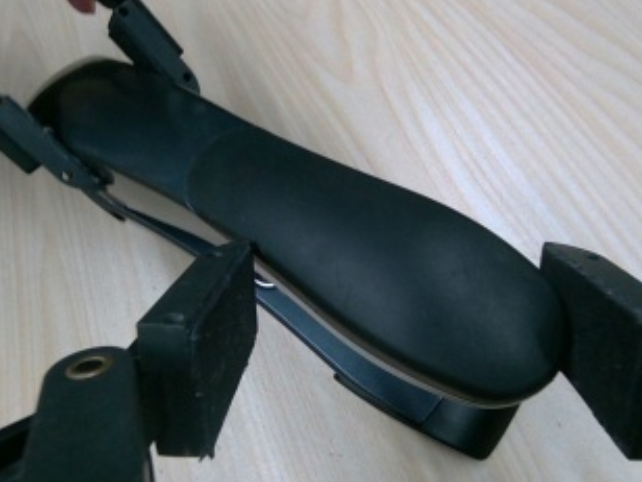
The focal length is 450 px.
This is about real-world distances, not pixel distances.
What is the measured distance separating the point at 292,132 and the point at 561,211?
133mm

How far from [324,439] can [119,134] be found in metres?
0.135

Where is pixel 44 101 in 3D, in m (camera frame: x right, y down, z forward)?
(-0.104, -0.053, 0.180)

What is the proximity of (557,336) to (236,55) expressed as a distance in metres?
0.234

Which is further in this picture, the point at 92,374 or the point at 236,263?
the point at 236,263

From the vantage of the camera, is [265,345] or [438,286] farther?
[265,345]

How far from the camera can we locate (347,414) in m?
0.176

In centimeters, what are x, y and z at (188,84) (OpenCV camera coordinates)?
(-5.0, -5.9, 17.6)

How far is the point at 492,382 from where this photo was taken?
80 mm

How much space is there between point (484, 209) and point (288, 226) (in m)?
0.124

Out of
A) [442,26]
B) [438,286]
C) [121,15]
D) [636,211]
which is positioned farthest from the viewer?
[442,26]

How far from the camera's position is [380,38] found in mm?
246

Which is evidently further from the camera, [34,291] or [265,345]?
[34,291]

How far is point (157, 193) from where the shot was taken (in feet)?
0.510

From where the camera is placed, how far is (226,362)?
0.078m

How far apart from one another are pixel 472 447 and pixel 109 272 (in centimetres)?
17.6

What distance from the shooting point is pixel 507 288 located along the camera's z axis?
0.281ft

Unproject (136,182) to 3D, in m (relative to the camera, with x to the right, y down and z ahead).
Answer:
(-0.063, -0.020, 0.160)

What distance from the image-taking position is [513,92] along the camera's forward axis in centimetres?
21.8

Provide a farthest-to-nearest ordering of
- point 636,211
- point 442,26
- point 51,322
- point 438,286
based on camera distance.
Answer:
point 442,26
point 51,322
point 636,211
point 438,286

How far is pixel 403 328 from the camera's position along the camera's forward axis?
0.085 metres

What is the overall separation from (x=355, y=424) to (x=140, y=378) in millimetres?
124

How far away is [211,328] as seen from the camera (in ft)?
0.240
